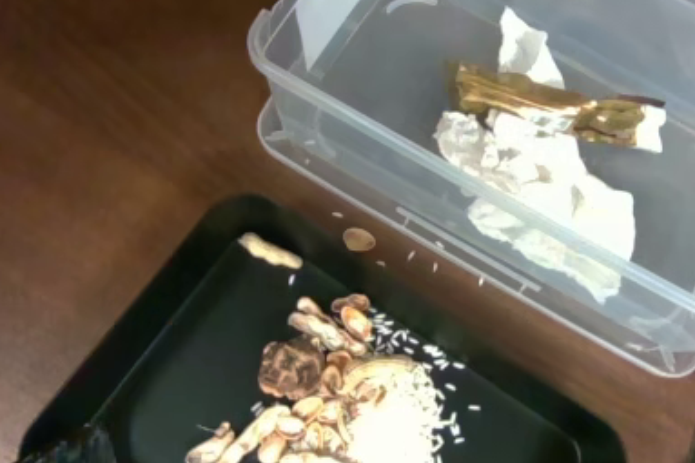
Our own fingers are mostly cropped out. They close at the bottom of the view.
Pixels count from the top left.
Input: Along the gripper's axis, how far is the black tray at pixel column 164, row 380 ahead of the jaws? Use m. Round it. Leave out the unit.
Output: 0.19
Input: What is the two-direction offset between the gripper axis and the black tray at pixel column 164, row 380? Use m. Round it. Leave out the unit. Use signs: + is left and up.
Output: 0.14, -0.14
